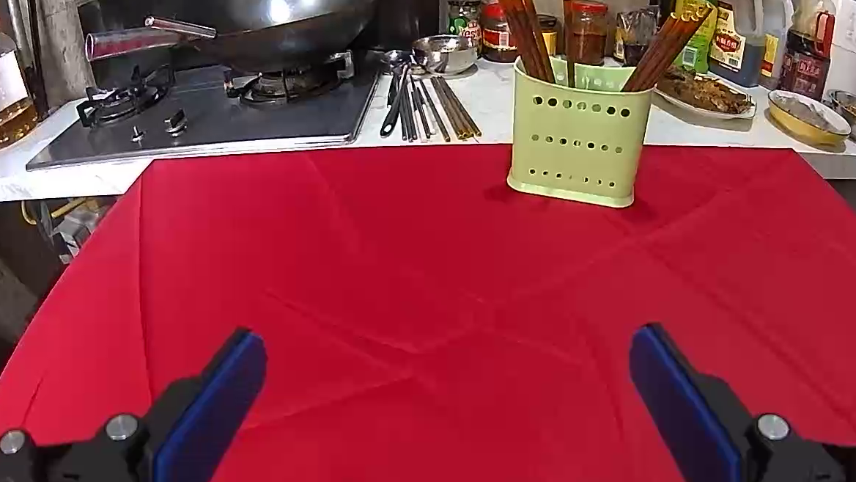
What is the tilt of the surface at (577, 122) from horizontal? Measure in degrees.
Approximately 90°.

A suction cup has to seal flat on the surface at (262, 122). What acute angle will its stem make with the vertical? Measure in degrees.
Approximately 1°.

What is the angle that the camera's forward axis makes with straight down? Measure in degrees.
Approximately 50°.

